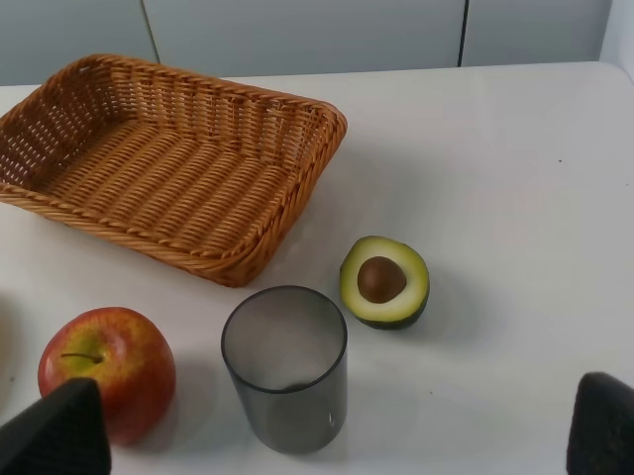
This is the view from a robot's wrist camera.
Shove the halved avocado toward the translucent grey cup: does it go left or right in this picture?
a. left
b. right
a
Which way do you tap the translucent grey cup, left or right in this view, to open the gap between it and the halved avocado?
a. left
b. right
a
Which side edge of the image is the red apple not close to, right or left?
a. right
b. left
a
